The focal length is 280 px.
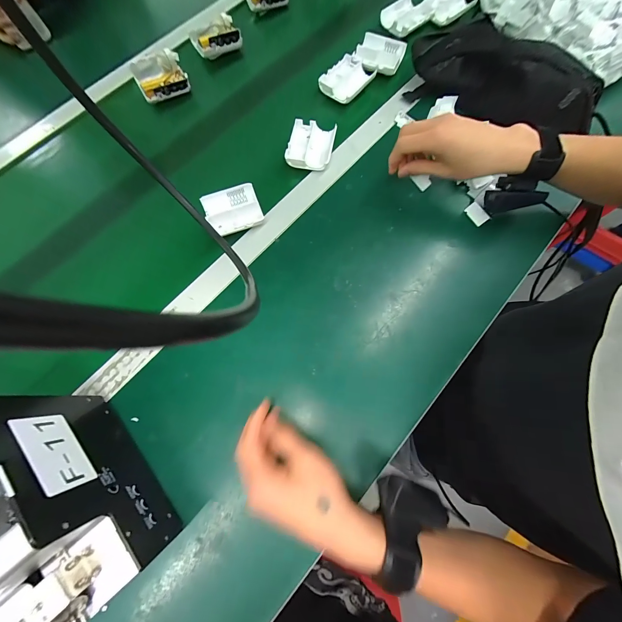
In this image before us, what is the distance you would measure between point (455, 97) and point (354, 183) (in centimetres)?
21.5

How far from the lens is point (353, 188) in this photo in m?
0.44

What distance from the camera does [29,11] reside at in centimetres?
52.9

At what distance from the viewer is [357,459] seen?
0.33 metres

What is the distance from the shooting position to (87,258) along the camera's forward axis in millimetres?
510

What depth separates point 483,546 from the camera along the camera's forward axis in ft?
0.91

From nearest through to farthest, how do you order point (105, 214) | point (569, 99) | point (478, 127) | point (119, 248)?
point (478, 127)
point (569, 99)
point (105, 214)
point (119, 248)

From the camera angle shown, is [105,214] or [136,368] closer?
[136,368]

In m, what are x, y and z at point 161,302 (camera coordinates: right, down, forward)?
(-0.339, -0.020, 0.638)

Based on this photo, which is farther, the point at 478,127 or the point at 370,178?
the point at 370,178

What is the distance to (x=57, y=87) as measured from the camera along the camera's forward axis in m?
0.67

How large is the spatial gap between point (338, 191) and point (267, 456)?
1.223 feet

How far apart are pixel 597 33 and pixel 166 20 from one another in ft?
3.12

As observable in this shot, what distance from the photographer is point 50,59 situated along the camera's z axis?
5.48 inches

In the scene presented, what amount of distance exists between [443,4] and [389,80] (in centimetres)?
18.2

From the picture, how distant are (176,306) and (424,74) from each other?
517 mm

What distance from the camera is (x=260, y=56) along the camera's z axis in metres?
0.66

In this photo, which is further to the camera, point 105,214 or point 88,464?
point 105,214

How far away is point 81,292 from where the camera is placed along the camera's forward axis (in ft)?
1.76

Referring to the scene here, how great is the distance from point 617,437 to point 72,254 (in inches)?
27.91

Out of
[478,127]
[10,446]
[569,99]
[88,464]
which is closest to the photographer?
[10,446]

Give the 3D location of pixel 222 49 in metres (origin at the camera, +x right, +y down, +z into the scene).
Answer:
(-0.158, -0.468, 0.503)

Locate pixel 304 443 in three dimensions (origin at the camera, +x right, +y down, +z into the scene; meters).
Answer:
(-0.007, 0.132, 0.281)
